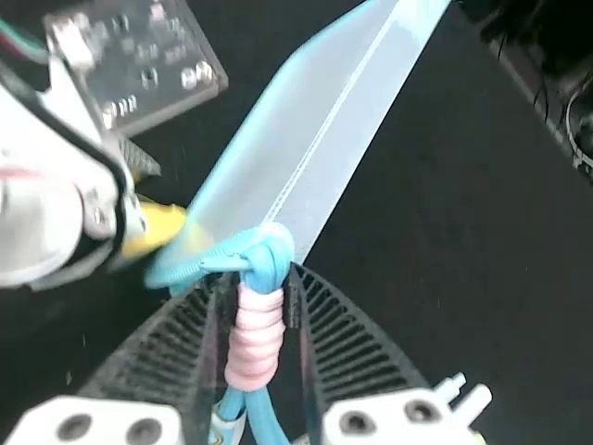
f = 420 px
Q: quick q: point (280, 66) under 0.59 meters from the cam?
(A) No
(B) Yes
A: B
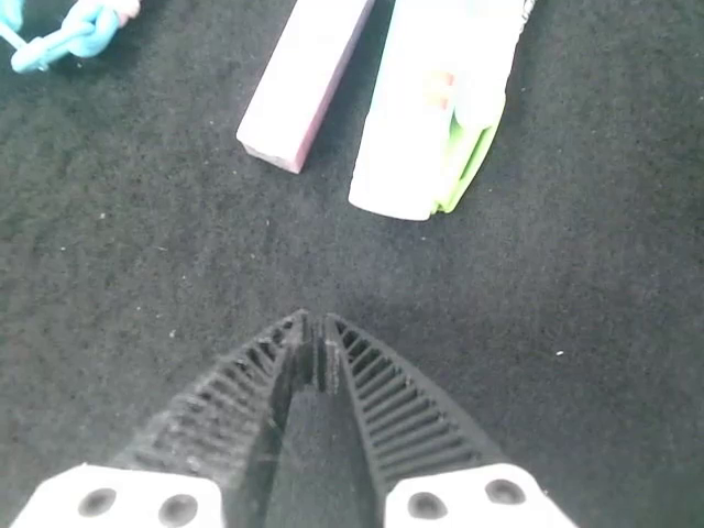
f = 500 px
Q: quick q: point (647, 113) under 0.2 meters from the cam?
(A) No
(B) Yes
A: B
